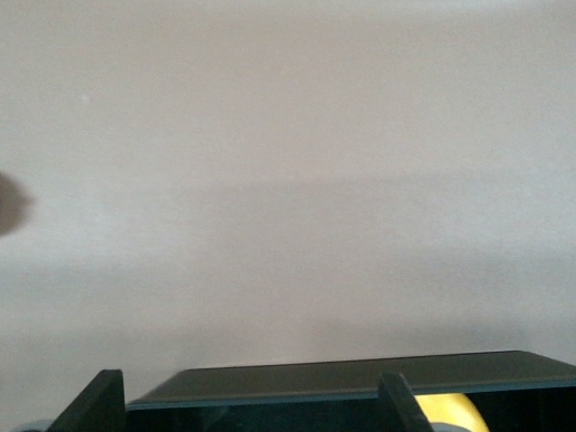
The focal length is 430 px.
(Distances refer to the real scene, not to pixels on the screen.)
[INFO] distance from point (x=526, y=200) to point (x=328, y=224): 0.163 m
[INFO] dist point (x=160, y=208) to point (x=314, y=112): 0.154 m
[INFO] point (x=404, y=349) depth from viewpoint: 0.354 m
